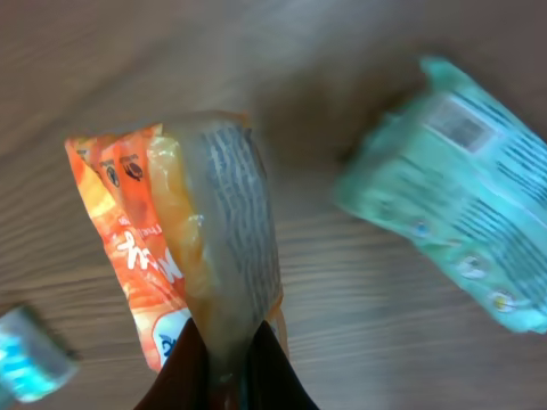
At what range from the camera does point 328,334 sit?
25.0 cm

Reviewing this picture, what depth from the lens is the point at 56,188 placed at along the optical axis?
240mm

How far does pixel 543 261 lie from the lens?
169 millimetres

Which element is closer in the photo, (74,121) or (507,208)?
(507,208)

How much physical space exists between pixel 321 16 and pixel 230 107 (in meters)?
0.063

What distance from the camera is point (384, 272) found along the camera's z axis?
22.5 cm

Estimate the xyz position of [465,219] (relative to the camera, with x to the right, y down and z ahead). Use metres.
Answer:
(0.087, 0.006, 0.176)

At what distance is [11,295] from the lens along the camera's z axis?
0.950 ft

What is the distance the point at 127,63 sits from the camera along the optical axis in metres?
0.200

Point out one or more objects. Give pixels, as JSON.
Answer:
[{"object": "orange snack bag", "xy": [186, 262]}]

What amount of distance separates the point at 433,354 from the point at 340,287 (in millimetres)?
74

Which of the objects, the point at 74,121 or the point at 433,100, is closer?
the point at 433,100

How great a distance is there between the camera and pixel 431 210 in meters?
0.180

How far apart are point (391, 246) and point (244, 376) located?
0.163 meters

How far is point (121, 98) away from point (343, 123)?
12.7 centimetres

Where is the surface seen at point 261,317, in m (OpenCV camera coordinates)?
(-0.003, 0.024, 0.081)

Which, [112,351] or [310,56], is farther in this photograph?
[112,351]

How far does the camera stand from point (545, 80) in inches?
6.87
